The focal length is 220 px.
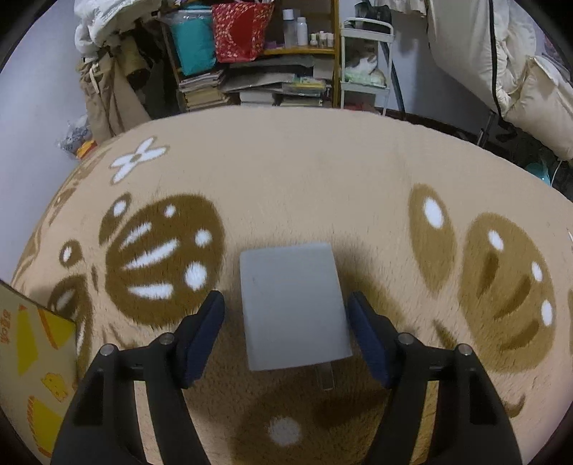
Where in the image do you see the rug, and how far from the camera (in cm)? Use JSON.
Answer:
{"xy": [287, 172], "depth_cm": 18.6}

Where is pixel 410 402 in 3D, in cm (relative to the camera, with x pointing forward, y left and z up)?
(4.1, -3.5, -4.6)

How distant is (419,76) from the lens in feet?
2.413

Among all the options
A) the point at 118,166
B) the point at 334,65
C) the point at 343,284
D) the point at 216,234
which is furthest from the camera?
the point at 334,65

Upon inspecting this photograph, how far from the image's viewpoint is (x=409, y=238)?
0.142 m

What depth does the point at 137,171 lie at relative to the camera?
8.28 inches

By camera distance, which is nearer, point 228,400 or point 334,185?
point 228,400

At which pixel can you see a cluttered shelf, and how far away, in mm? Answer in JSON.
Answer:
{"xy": [258, 72], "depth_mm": 736}

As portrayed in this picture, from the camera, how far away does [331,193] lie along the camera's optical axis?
16.9 centimetres

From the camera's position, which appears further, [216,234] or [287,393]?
[216,234]

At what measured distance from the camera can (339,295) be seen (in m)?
0.103

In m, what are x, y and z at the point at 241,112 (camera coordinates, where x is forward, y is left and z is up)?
(0.270, 0.062, 0.175)

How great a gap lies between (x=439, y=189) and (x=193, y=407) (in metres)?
0.255

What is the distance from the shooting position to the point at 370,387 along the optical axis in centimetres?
9.5

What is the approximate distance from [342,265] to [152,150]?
0.871 ft

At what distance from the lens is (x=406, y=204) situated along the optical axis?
0.158 metres

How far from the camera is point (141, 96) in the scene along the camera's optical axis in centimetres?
69.6

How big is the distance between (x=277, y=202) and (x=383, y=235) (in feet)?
0.269

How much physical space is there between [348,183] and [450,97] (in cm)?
125.7

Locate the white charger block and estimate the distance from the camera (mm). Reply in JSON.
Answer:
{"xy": [292, 304], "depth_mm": 100}
